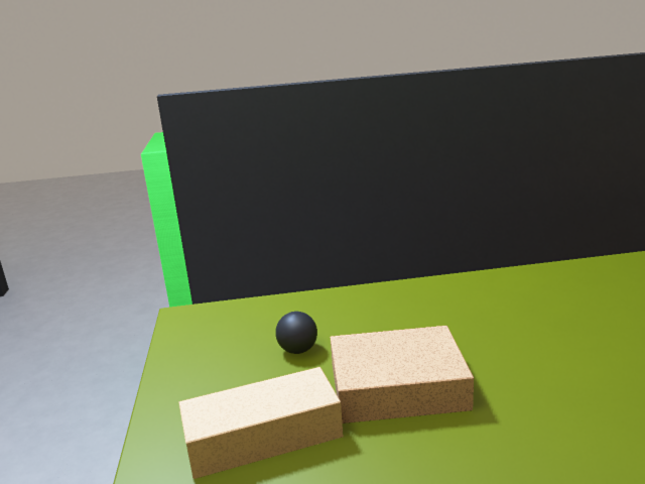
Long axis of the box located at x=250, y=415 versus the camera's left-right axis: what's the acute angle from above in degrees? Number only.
18
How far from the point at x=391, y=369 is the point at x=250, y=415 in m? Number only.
0.119
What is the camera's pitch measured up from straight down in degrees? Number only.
68
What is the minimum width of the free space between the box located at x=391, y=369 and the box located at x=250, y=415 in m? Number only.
0.004
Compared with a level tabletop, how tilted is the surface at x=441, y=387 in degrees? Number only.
90
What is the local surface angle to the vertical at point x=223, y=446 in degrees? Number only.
0
